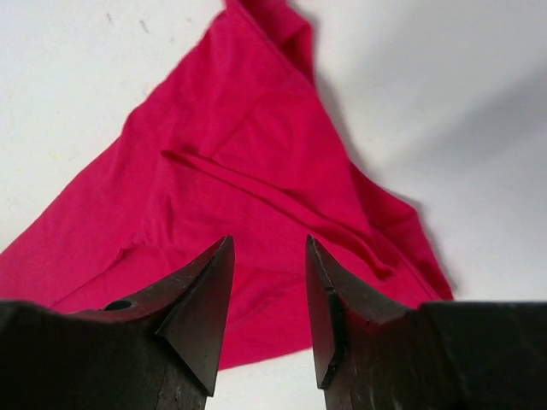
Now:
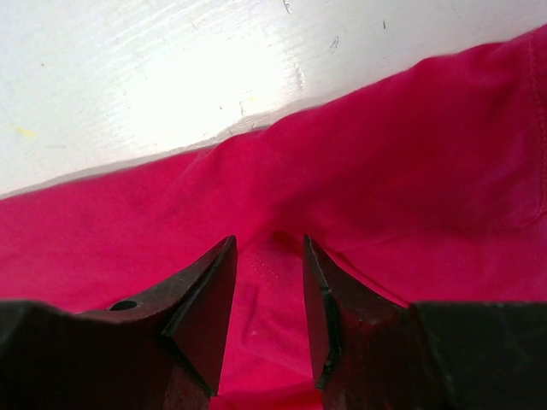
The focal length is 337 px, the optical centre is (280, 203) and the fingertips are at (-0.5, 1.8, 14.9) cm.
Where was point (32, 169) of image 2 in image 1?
[63, 179]
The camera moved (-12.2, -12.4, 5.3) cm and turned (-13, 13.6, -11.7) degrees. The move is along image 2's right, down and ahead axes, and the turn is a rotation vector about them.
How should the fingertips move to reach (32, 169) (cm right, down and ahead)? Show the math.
Same point in image 1: (63, 179)
Lens distortion: small
Without the rotation = (63, 179) rotated by (13, -13.6, 11.7) degrees = (-73, 17)
Disparity in y = 17 − 169 = -152 px
Pixels from centre = 17 − 203 = -186 px
Depth = (focal length × move down − pixels from centre × move ahead) ÷ disparity = (337 × (-12.4) − (-186) × 5.3) ÷ (-152) = (-4178.8 − (-985.8)) ÷ (-152) = -3193 ÷ (-152) = 21.0 cm
Right of the camera ≈ -15.7 cm
Down from the camera ≈ -2.1 cm
From the fingertips = (right, down, depth) − fingertips = (-15.7, -2.1, 21.0) − (-0.5, 1.8, 14.9) = (-15.2, -3.9, 6.1) cm
Between the fingers? no
